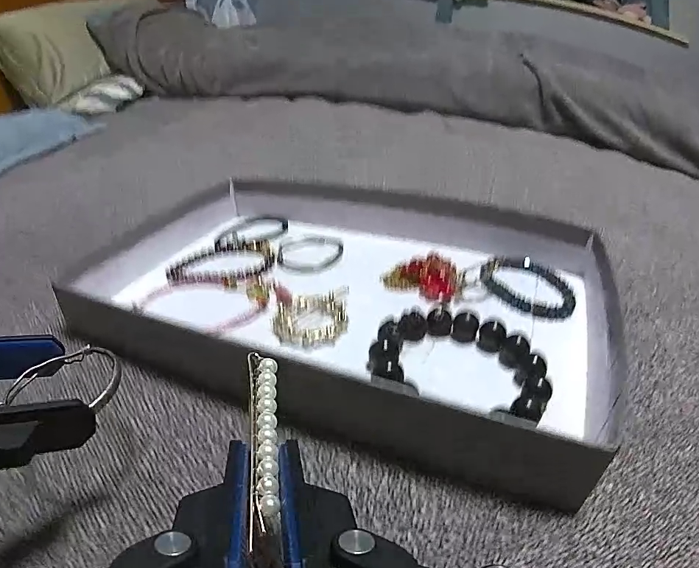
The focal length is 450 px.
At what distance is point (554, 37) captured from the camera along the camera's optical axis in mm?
1803

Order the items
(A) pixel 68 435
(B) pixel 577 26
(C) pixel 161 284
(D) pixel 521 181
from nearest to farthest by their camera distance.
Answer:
(A) pixel 68 435 < (C) pixel 161 284 < (D) pixel 521 181 < (B) pixel 577 26

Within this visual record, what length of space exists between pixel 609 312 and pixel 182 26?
1.272m

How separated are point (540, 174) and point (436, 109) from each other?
12.08 inches

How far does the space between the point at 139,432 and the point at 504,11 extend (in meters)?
2.349

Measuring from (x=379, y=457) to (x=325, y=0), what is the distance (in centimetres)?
249.8

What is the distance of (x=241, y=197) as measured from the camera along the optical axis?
0.377 meters

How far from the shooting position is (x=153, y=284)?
0.287 m

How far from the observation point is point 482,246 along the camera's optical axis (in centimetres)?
30.9

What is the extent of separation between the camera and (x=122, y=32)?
0.984 m

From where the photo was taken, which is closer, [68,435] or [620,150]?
[68,435]

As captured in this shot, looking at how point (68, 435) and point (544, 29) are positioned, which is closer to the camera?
point (68, 435)

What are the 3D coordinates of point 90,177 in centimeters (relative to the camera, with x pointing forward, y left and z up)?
(52.4, 33.5, 15.3)

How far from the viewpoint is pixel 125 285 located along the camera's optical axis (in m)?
0.282

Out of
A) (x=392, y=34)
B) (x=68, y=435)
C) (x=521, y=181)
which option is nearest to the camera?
(x=68, y=435)

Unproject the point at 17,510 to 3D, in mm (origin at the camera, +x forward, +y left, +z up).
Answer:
(129, 131, -89)

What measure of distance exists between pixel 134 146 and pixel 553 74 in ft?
2.279

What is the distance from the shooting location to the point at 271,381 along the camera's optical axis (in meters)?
0.139

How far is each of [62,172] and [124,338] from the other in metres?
0.509

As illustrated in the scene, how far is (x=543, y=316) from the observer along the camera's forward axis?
243 millimetres

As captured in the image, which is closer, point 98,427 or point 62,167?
point 98,427

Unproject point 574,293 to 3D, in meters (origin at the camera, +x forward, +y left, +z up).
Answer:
(0.259, -0.141, -0.001)

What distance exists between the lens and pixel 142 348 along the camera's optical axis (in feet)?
0.677
